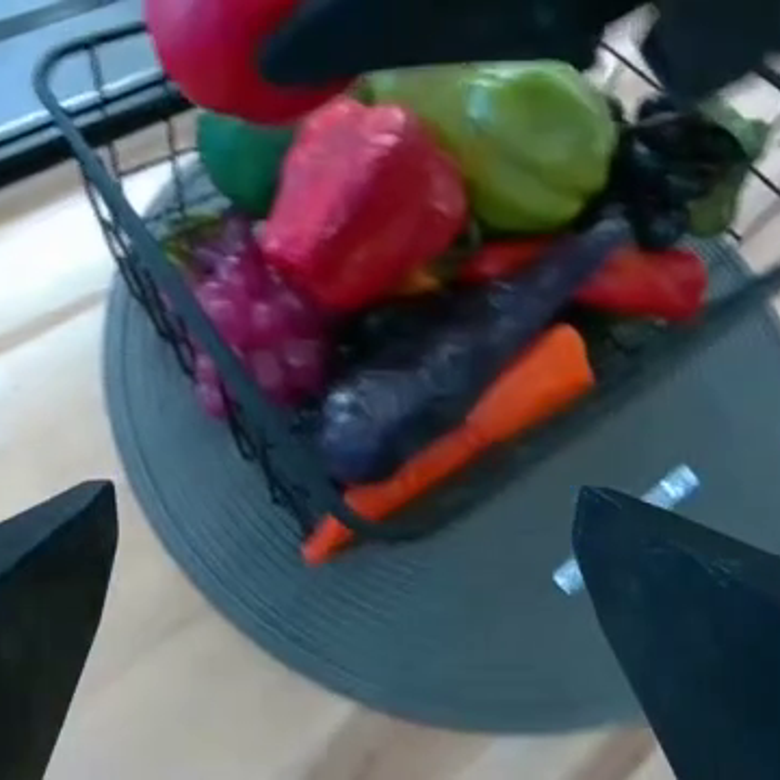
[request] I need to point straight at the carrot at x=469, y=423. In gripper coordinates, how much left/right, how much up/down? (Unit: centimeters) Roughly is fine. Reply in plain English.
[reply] The sideways and vertical offset from the gripper's axis to the carrot at x=469, y=423 is 6cm to the right and 5cm down.
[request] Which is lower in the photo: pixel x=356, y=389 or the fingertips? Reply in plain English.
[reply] In the photo, the fingertips appear lower than pixel x=356, y=389.
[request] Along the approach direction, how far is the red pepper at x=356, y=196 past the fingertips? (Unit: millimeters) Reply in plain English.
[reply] For the fingertips to be even with the red pepper at x=356, y=196, the arm must advance 155mm.
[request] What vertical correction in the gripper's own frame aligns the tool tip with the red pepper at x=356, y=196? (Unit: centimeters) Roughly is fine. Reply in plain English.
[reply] The TCP, moving up or down in the tool frame to center on the red pepper at x=356, y=196, needs to go 4cm up.
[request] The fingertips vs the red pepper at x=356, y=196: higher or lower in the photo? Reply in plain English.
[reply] In the photo, the fingertips appear lower than the red pepper at x=356, y=196.
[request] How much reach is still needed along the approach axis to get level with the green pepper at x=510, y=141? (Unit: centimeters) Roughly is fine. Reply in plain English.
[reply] The approach-axis offset between the TCP and the green pepper at x=510, y=141 is 18cm.
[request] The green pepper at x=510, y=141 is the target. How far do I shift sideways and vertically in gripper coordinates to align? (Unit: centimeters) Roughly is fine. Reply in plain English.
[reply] To center the green pepper at x=510, y=141 on the tool axis, the gripper moves 7cm to the right and 6cm up.
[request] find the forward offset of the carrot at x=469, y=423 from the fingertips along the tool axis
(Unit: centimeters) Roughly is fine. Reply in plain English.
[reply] Depth-wise, along the approach, the carrot at x=469, y=423 lies in front of the fingers by 16cm.
